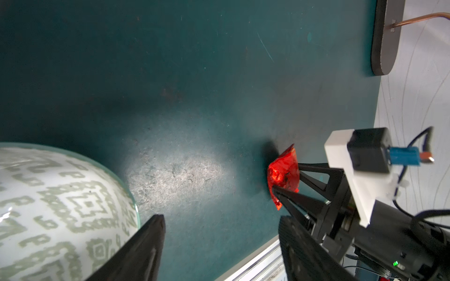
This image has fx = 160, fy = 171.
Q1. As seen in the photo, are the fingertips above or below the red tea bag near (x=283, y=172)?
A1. below

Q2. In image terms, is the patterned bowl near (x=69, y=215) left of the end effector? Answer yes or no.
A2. yes

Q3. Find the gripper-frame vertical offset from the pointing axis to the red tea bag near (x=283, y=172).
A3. 67 millimeters down

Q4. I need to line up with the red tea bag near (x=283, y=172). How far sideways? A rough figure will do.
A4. 94 millimeters right

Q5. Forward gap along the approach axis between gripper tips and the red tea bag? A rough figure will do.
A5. 130 millimeters

